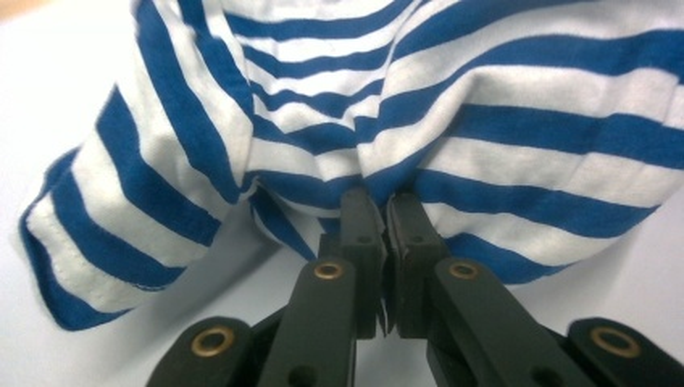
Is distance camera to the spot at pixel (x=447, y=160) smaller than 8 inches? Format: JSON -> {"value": true}
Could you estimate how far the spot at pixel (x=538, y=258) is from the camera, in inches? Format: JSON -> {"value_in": 4}
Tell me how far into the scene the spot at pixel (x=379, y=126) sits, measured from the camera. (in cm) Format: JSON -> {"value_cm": 10}
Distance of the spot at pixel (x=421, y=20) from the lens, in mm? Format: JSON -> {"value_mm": 92}
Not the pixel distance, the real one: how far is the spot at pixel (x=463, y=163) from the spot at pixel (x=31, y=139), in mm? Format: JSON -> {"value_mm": 182}
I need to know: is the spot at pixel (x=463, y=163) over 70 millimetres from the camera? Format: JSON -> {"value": true}
